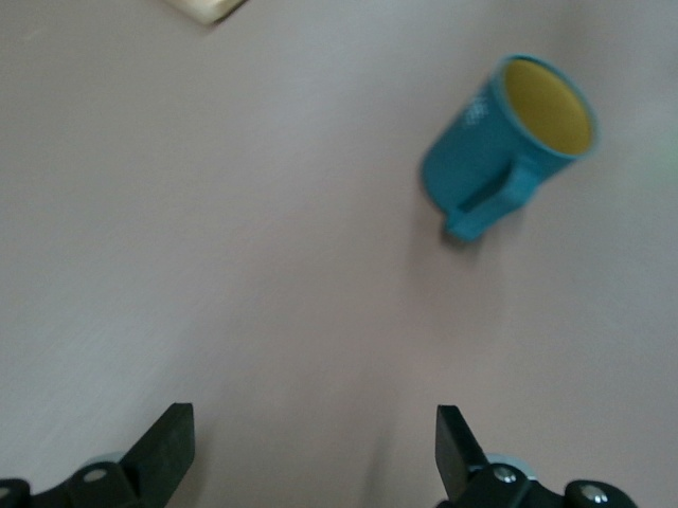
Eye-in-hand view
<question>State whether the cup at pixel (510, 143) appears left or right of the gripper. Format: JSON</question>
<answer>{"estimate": "right"}</answer>
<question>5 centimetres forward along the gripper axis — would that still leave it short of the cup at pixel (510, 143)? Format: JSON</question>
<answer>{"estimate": true}</answer>
